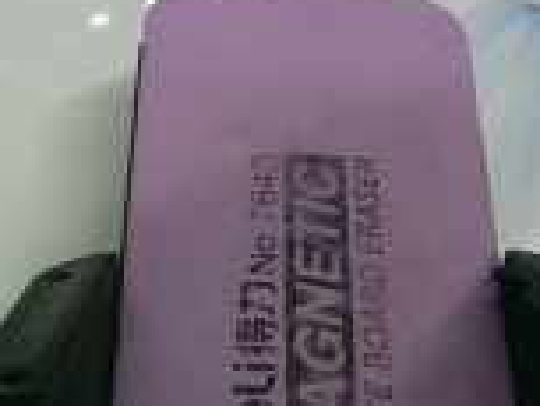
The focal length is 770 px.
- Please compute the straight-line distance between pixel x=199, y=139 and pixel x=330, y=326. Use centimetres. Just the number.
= 2.9
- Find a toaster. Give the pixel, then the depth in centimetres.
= No toaster in view.
